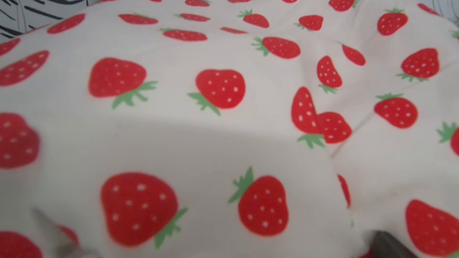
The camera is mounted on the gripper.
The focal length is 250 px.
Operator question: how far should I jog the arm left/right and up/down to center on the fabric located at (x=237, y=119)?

Left: 0.3 inches; up: 1.7 inches

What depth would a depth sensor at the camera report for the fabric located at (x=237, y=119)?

Roughly 3.5 inches

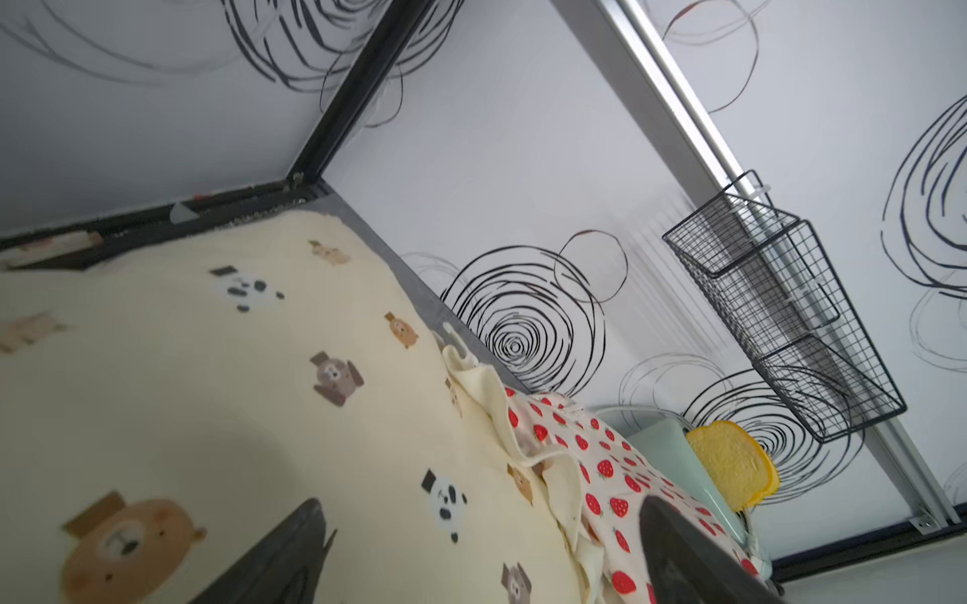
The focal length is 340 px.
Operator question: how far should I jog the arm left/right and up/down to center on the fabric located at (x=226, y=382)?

Left: 4.0 inches; up: 0.0 inches

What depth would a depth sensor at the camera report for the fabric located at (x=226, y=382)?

Roughly 5.4 inches

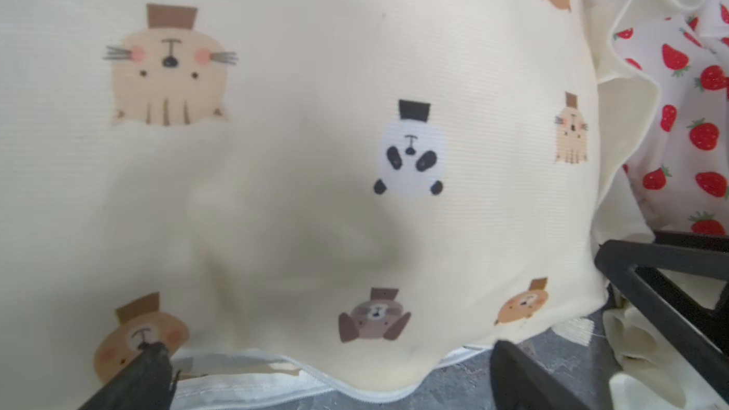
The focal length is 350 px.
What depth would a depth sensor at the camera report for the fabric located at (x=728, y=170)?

Roughly 8.6 inches

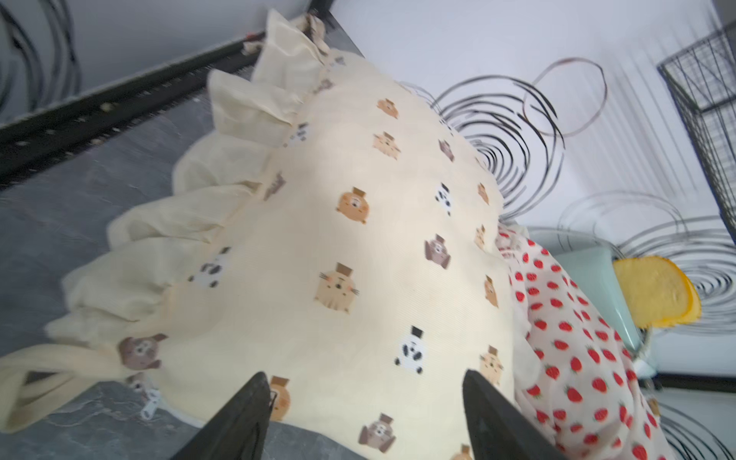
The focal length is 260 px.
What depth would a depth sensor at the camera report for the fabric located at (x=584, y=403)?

Roughly 12.8 inches

